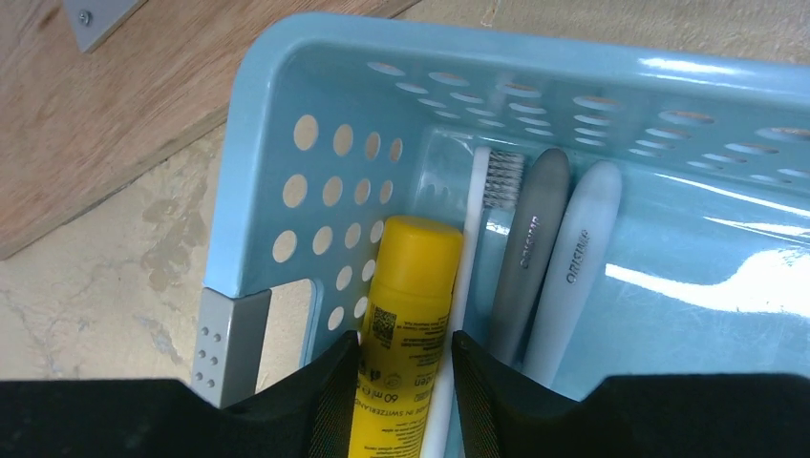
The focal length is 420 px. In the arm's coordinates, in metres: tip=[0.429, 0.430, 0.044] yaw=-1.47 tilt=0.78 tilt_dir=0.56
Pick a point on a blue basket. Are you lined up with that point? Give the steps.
Blue basket: at (397, 107)
Going straight down, the gripper lands at: (405, 336)
Offset right in the picture ≈ 0.005 m
Offset up in the picture ≈ 0.076 m
Picture right, in the arm's axes = (cos(yaw), sin(yaw)) = (cos(-1.47), sin(-1.47)) = (0.101, -0.995)
Picture up, in the arm's axes = (-sin(yaw), cos(yaw)) = (0.995, 0.101)
Move = offset right × picture right + offset up × picture up = 0.005 × (0.101, -0.995) + 0.076 × (0.995, 0.101) = (0.076, 0.003) m
New position = tip + move = (0.429, 0.430) + (0.076, 0.003) = (0.505, 0.433) m
Length of the move = √(0.076² + 0.003²) = 0.076 m
Lined up (within 0.02 m)? 0.076 ≥ 0.02, so no
